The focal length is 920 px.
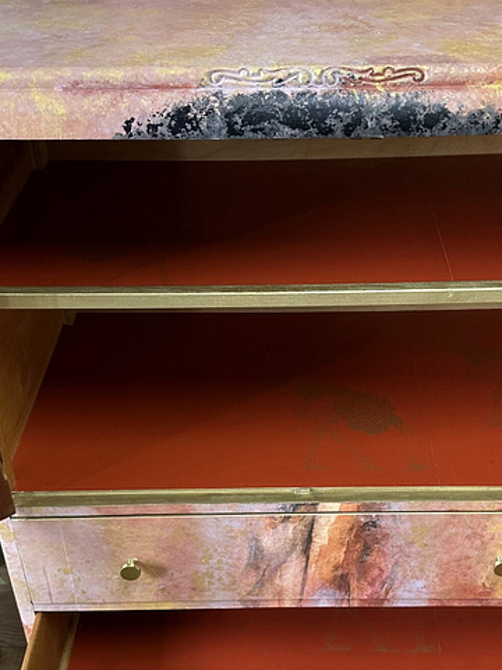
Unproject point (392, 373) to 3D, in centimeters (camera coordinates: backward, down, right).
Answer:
(-143, 6, 22)

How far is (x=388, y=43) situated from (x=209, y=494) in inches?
23.3

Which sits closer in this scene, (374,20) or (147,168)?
(374,20)

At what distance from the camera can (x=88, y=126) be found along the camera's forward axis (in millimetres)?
997

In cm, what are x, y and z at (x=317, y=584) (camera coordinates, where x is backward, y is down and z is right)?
(-126, 35, 9)

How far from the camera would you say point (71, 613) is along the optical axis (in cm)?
150

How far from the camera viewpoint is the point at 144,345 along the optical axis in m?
1.50

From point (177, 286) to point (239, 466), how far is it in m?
0.29

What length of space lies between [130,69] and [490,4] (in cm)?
46

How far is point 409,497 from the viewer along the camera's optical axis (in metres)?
1.19

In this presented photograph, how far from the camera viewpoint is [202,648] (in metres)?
1.42

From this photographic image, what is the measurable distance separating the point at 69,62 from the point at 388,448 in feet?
2.10

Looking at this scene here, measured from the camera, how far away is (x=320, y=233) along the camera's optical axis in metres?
1.22

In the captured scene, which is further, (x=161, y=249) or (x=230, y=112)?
(x=161, y=249)

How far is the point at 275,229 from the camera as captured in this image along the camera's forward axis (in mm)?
1234

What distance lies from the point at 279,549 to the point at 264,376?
299 millimetres

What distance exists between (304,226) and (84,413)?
42 cm

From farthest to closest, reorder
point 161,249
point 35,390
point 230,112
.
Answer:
1. point 35,390
2. point 161,249
3. point 230,112

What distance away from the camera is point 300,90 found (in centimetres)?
98

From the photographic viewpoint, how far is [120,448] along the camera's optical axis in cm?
129

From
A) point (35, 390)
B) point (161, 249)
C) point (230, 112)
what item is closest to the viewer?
point (230, 112)

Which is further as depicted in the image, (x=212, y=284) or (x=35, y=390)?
(x=35, y=390)

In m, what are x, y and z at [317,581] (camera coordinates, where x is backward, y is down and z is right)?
(-1.26, 0.34, 0.09)
